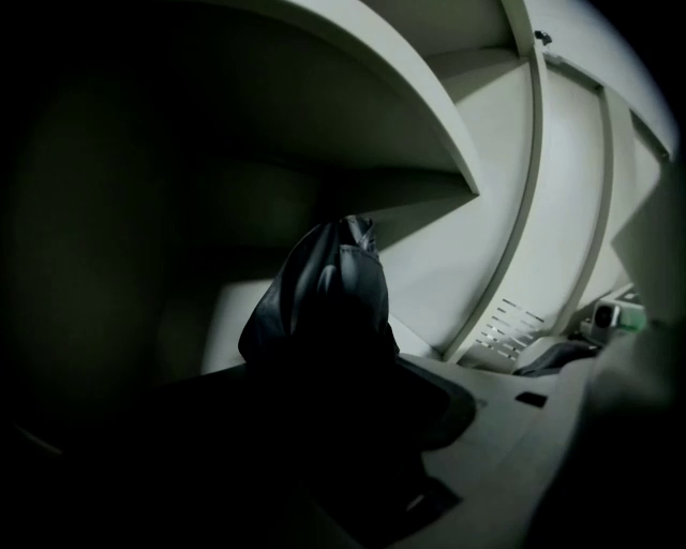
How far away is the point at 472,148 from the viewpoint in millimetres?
86

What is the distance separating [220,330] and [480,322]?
0.263 meters

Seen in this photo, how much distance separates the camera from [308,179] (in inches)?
13.83

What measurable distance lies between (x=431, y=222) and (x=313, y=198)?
0.986 ft

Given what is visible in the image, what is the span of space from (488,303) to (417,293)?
91mm

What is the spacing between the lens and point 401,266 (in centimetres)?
22.4

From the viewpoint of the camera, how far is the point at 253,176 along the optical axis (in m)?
0.280

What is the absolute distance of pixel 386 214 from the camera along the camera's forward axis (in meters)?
0.237

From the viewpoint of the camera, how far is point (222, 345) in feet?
0.401

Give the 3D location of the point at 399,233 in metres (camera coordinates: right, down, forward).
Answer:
(0.080, -0.060, 0.223)

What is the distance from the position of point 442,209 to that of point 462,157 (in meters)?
0.094

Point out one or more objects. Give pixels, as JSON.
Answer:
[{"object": "black folded umbrella", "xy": [322, 306]}]

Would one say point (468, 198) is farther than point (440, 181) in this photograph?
No

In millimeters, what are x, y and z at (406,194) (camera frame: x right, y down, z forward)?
(89, -113, 205)

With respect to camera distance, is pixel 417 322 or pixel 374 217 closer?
pixel 417 322

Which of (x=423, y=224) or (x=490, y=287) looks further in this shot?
(x=423, y=224)

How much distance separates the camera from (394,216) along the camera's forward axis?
8.84 inches

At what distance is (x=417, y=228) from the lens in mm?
199
